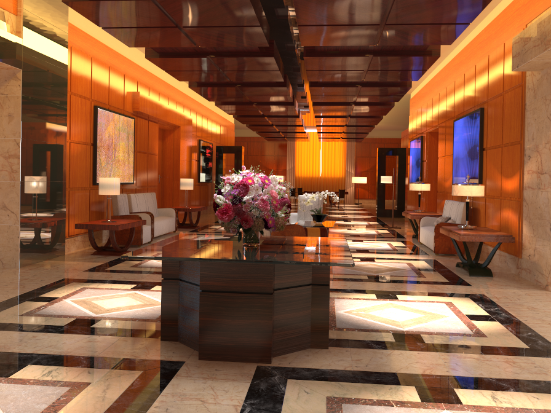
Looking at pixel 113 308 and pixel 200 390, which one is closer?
pixel 200 390

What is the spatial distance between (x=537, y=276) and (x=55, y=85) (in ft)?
24.3

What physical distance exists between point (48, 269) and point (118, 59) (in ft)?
17.2

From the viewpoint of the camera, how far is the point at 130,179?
38.4 ft

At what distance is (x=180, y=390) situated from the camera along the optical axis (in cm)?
334

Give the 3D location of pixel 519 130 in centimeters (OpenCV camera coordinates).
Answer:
(339, -106, 757)

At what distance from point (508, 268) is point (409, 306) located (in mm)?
3218

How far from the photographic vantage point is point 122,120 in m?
11.1

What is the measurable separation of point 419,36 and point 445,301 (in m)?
3.65

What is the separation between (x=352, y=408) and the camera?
3.14 meters

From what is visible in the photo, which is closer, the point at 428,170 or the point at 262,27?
the point at 262,27

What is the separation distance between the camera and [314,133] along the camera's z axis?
3115 centimetres

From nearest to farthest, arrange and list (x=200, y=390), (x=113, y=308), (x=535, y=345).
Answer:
(x=200, y=390) < (x=535, y=345) < (x=113, y=308)

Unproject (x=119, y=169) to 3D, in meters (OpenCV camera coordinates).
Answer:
(-3.18, -0.76, 11.04)

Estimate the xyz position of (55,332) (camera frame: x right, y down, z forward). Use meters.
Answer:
(-1.81, 1.03, 4.50)

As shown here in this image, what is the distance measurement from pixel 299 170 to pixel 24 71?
80.0 feet

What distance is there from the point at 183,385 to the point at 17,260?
16.7ft

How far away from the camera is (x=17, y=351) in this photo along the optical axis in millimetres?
4001

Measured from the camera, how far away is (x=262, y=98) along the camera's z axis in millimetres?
13358

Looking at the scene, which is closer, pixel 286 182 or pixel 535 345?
pixel 535 345

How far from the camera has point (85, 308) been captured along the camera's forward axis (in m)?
5.34

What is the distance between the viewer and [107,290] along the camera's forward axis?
6.18m

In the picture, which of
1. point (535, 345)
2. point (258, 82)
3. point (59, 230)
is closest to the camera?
point (535, 345)
